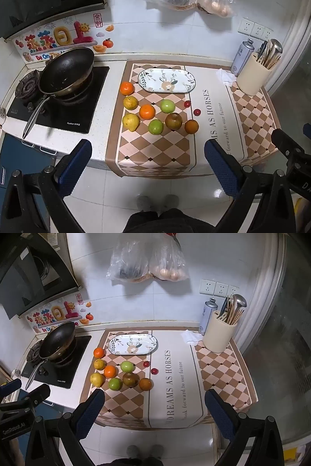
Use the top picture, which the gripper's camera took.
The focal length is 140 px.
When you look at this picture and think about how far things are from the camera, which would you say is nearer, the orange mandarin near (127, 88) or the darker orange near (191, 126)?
The darker orange.
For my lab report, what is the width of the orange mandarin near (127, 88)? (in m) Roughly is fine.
About 0.07 meters.
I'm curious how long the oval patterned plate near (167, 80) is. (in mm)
About 280 millimeters.
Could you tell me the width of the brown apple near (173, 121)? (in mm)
About 66 millimeters.
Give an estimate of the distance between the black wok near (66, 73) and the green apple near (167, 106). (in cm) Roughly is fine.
About 54 centimeters.
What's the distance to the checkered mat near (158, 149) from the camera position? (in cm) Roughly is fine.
About 47 centimeters.
